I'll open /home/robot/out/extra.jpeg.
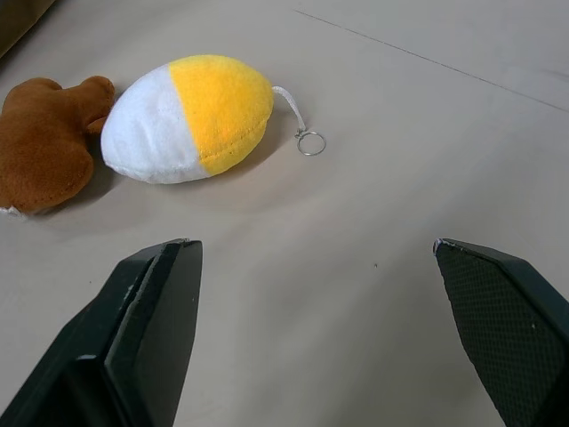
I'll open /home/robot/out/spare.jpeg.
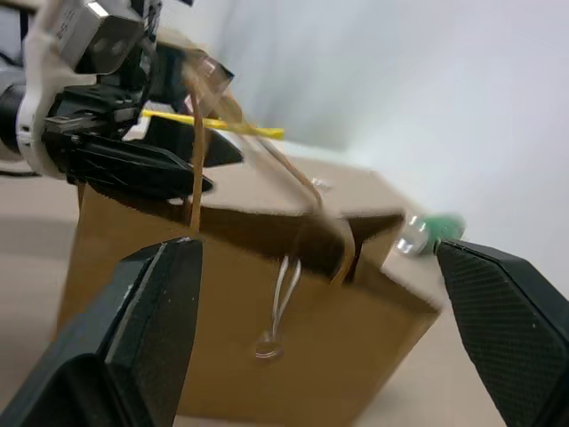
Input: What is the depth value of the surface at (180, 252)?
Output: 8.1 cm.
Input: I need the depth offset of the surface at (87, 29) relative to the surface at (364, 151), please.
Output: -71.2 cm.
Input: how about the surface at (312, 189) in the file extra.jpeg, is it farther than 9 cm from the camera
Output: Yes.
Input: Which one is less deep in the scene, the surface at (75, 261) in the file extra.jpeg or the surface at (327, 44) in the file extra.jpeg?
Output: The surface at (75, 261) in the file extra.jpeg.
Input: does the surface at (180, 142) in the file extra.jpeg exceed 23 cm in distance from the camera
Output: No.
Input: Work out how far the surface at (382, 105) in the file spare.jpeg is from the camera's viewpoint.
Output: 84.2 cm.
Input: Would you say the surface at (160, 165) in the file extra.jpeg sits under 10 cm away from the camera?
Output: No.
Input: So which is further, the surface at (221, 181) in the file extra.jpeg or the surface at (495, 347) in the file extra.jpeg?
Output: The surface at (221, 181) in the file extra.jpeg.
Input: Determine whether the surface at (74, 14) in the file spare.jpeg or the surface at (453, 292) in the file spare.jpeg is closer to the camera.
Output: The surface at (453, 292) in the file spare.jpeg.
